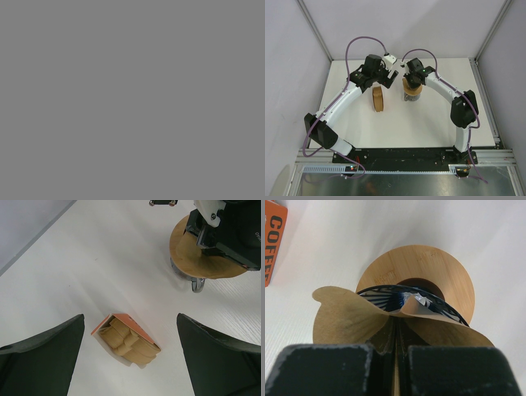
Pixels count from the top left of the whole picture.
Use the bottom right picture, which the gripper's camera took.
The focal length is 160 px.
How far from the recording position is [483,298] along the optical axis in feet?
0.900

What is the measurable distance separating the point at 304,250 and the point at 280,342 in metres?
0.178

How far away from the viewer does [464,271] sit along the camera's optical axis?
153 millimetres

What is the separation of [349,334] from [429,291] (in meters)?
0.086

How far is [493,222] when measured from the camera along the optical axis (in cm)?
24.0

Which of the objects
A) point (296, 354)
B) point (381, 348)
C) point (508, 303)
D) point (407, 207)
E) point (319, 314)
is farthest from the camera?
point (508, 303)

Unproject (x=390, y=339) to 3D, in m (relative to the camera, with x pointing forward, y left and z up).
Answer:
(0.086, 0.004, -0.022)

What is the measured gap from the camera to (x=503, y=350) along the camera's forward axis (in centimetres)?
30.5

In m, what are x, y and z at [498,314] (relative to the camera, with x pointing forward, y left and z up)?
(0.283, -0.181, -0.027)

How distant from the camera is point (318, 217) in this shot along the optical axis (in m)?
0.233

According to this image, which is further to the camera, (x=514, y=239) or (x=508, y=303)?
(x=508, y=303)

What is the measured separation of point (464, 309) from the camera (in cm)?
16.4

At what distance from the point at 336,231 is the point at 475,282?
0.779 ft

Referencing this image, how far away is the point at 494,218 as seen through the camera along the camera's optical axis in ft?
0.782

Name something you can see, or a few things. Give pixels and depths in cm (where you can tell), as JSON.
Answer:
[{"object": "dripper", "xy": [381, 299]}, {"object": "single coffee filter", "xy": [344, 318], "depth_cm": 12.0}]

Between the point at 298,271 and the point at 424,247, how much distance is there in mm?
215

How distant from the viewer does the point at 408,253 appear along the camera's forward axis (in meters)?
0.147

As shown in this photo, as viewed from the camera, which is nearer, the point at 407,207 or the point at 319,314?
the point at 319,314
